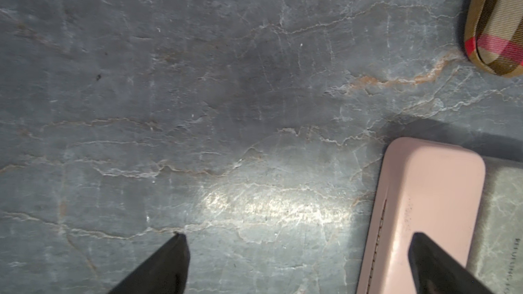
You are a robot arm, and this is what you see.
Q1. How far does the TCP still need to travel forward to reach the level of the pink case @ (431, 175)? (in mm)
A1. Approximately 59 millimetres.

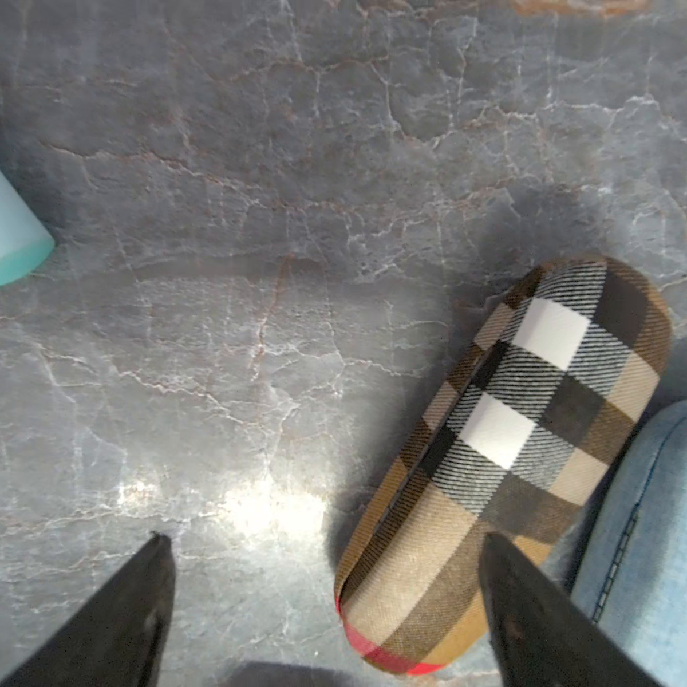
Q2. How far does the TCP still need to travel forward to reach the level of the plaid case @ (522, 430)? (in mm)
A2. Approximately 31 millimetres.

